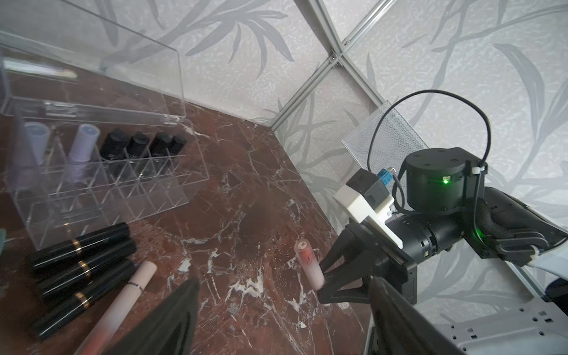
Prompt: In which lateral direction, left or right, does the glossy black lipstick tube at (x=72, y=250) sit relative to the gripper?
Response: left

Prompt: In which lateral direction, left or right, does the pink tube at (x=302, y=248) sit relative to the gripper?
Response: right

Prompt: Along the approach axis only, how far from the fingertips to the pink tube at (x=302, y=248) in centimetres? Just the number.
Response: 9.6

Prompt: How far must the end effector move forward until its tips are level with the glossy black lipstick tube at (x=72, y=250) in centimetres? Just the number.
Response: 8.5

